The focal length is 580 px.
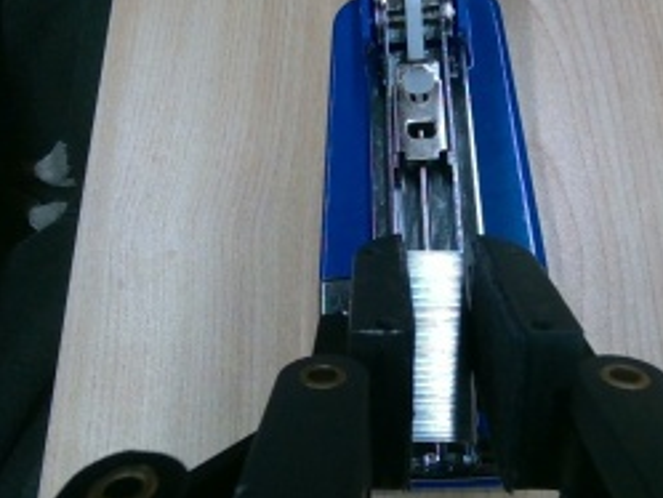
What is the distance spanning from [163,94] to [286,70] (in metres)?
0.039

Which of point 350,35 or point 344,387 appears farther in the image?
point 350,35

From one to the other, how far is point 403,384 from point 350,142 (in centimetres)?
9.2

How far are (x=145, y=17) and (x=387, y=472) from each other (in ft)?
0.561

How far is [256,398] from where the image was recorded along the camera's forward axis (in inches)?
6.01

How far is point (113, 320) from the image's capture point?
0.548 feet

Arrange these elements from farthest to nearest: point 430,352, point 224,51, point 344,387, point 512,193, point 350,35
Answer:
point 224,51 > point 350,35 > point 512,193 > point 430,352 > point 344,387

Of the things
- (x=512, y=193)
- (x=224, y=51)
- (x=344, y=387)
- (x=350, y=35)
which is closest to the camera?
(x=344, y=387)

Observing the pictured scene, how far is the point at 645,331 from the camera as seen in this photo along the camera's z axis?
0.448 feet

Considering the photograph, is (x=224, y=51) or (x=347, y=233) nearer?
(x=347, y=233)

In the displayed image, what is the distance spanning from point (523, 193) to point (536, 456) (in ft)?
0.262

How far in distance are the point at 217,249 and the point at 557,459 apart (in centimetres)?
11.5

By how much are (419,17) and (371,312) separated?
0.286 ft

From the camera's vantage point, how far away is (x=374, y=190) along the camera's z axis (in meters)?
0.139

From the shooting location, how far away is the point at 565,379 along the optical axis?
0.233 feet

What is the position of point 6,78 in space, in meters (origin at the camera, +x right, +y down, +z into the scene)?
(-0.149, -0.079, 0.281)

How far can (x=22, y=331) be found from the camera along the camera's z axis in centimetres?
25.0

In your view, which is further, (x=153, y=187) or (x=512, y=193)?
(x=153, y=187)

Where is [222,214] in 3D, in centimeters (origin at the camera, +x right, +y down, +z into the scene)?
(-3.1, -1.0, 16.9)

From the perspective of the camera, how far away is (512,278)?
8.4cm

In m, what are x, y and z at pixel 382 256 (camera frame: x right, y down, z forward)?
(0.009, 0.001, 0.096)

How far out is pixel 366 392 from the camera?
0.221ft

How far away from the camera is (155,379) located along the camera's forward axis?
0.160 metres
